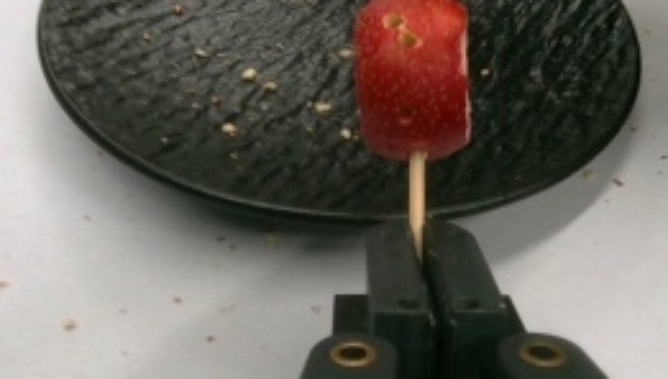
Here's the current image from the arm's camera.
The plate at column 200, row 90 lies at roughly 19 centimeters from the camera.
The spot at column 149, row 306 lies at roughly 15 centimeters from the camera.
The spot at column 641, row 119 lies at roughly 20 centimeters from the camera.
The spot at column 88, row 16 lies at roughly 20 centimeters from the camera.
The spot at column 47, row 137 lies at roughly 19 centimeters from the camera.
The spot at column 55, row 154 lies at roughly 18 centimeters from the camera.
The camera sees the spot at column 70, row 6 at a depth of 20 centimeters.
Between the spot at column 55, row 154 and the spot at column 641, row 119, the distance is 20 centimeters.
